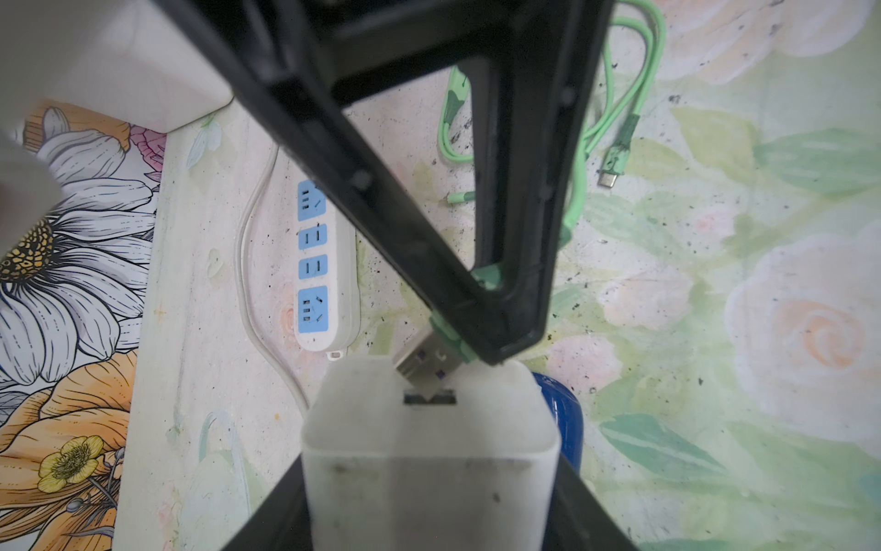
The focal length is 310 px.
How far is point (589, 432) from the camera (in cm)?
18.3
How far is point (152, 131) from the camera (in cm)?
49.2
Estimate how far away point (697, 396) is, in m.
0.162
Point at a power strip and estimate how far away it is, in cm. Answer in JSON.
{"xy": [328, 301], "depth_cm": 25.3}
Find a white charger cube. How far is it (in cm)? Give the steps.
Position in the image: (423, 475)
Opposite edges: (302, 453), (559, 453)
Apparent size = 559 - 302 = 257 px
Real size ~ 5.4 cm
Distance = focal length * real size / apparent size = 310 * 5.4 / 257 = 6.5 cm
